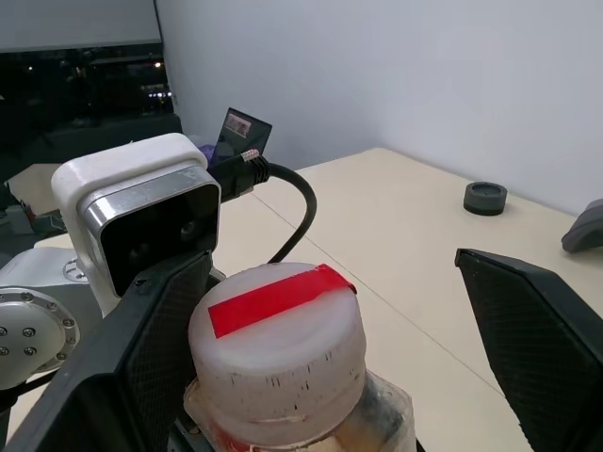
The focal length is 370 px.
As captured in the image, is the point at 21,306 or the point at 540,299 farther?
the point at 21,306

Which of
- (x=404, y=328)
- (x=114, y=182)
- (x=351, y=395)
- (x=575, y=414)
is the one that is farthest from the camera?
(x=404, y=328)

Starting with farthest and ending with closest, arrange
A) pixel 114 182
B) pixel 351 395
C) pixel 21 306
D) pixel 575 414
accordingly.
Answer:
pixel 21 306, pixel 114 182, pixel 351 395, pixel 575 414

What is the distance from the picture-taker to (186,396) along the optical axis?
87 millimetres

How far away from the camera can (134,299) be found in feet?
0.23

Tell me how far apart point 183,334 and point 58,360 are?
0.17 metres

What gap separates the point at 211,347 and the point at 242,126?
3.205ft

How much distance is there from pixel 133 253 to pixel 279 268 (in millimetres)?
50

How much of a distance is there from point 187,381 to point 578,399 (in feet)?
0.24

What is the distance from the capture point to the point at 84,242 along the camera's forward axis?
11.8 cm

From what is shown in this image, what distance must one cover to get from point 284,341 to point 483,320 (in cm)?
5.0

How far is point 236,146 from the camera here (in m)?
1.01

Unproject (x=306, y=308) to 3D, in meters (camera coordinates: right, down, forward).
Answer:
(0.002, 0.019, 0.086)

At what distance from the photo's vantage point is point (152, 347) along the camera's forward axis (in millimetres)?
66

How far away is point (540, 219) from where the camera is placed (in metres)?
0.57

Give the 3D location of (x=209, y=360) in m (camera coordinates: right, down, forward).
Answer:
(-0.019, 0.029, 0.079)

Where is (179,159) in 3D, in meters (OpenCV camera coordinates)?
(-0.040, -0.022, 0.127)

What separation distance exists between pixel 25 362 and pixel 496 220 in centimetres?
59.6

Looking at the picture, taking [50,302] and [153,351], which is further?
[50,302]

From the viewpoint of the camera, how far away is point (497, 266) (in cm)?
8.5

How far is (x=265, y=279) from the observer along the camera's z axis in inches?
3.77

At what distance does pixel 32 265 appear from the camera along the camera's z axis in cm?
20.2

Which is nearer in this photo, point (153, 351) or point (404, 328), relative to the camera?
point (153, 351)
